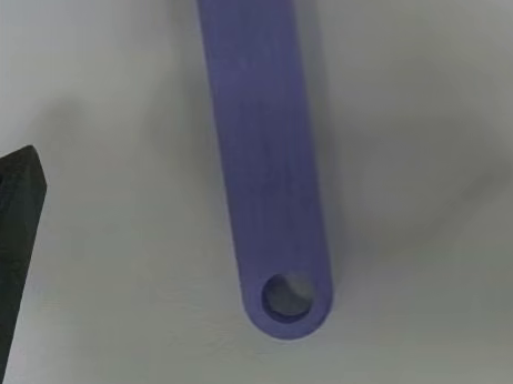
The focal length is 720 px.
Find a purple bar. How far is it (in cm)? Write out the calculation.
Location: (259, 113)
Edges: (213, 118), (309, 104)
Span in the image = √((309 - 213)² + (118 - 104)²) = 97 px
Real span ≈ 1.9 cm
Distance = focal length · real span / span in the image = 720 · 1.9 / 97 = 14.1 cm
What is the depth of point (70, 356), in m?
0.154
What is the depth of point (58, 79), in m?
0.150
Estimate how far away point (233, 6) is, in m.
0.137
